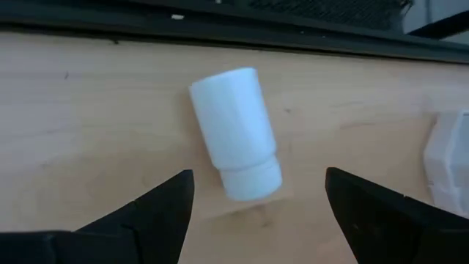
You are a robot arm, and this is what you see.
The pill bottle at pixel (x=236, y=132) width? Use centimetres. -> 4.0 centimetres
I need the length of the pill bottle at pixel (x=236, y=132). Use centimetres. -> 7.4 centimetres
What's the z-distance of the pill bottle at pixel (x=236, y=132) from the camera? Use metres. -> 0.132 metres
